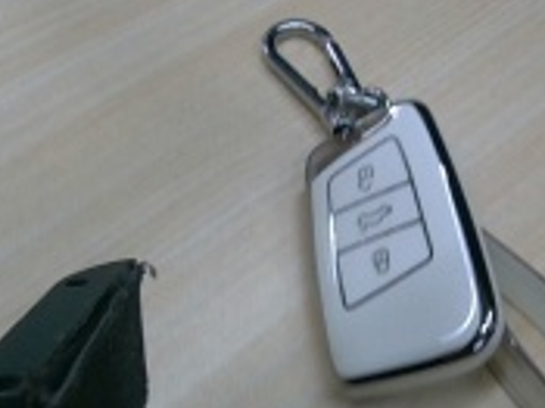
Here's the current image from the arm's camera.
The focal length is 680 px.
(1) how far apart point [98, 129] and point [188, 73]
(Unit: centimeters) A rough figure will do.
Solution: approximately 3 centimeters
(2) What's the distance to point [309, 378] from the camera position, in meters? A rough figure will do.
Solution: approximately 0.16 meters
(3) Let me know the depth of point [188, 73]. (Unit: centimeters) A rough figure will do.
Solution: approximately 20 centimeters
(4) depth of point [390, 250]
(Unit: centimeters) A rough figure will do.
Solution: approximately 15 centimeters
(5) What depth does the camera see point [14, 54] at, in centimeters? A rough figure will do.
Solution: approximately 20 centimeters
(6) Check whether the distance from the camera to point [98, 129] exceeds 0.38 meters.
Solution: no
